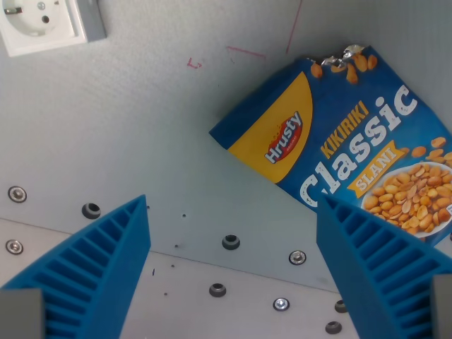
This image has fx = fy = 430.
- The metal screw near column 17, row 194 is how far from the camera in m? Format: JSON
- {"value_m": 0.407}
